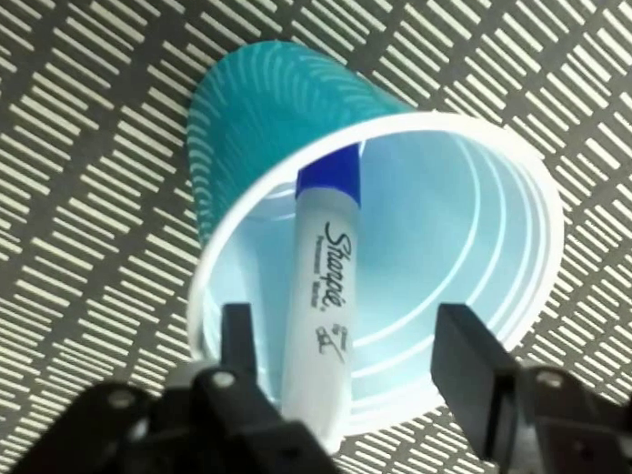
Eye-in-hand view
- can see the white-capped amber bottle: false
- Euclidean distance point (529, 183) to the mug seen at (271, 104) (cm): 6.9
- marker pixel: (324, 287)
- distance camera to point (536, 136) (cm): 30.3
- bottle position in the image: bottle not found
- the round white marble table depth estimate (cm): no round white marble table in this image
